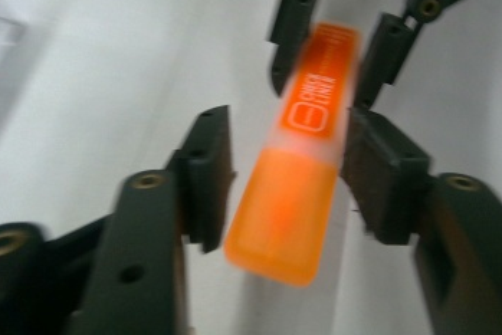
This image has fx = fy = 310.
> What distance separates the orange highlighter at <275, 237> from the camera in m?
around 0.091 metres
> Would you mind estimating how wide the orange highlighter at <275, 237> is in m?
around 0.025 metres
